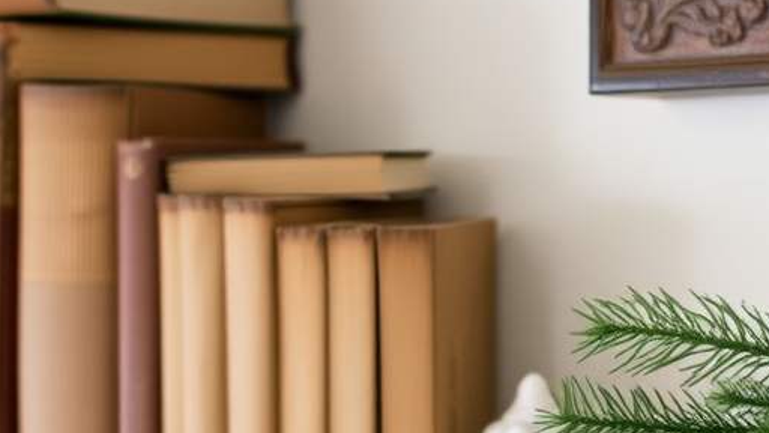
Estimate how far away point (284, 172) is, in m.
0.858
